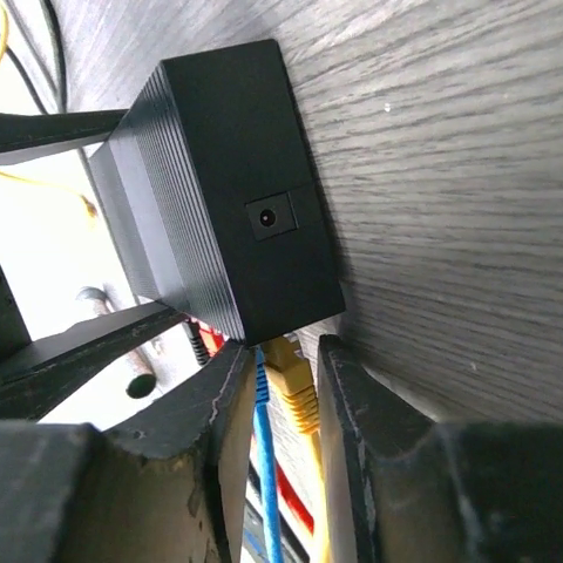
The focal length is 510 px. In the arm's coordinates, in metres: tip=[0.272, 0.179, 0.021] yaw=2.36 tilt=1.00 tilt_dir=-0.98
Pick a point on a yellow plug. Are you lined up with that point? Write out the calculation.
Yellow plug: pixel (299, 393)
Spot straight below the gripper: (286, 340)
Gap right in the image ≈ 0.011 m
Gap up in the image ≈ -0.011 m
Image right, in the arm's axes = (cos(yaw), sin(yaw)) = (cos(2.36), sin(2.36)) = (-0.710, 0.704)
Image up, in the arm's axes = (-sin(yaw), cos(yaw)) = (-0.704, -0.710)
Move = gap right × image right + gap up × image up = 0.011 × (-0.710, 0.704) + (-0.011) × (-0.704, -0.710) = (0.000, 0.016) m
Goal = tip + move = (0.272, 0.179) + (0.000, 0.016) = (0.272, 0.195) m
Distance to move = √(0.000² + 0.016²) = 0.016 m
Lined up (within 0.02 m)? 0.016 < 0.02, so yes
